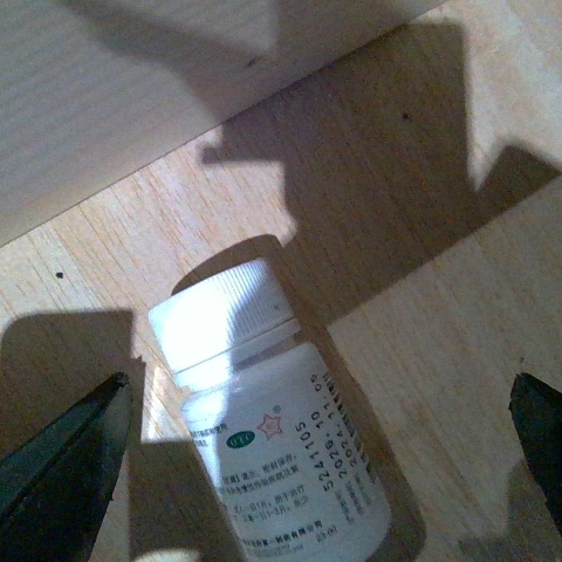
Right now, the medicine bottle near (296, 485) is 2.3 cm from the gripper tips.
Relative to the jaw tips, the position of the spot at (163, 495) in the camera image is lower.
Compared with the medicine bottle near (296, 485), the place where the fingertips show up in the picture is higher.
